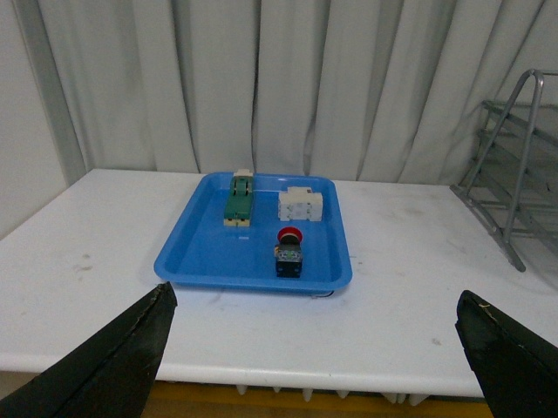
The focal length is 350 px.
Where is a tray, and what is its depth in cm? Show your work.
Location: (205, 251)
Endpoints: (175, 225), (345, 239)
Apparent size = sqrt((345 - 175)^2 + (239 - 225)^2) = 171 px
Real size ≈ 25.8 cm
Distance = focal length * real size / apparent size = 350 * 25.8 / 171 = 52.8 cm
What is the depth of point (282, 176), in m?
0.698
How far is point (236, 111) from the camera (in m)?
0.665
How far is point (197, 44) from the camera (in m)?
0.598
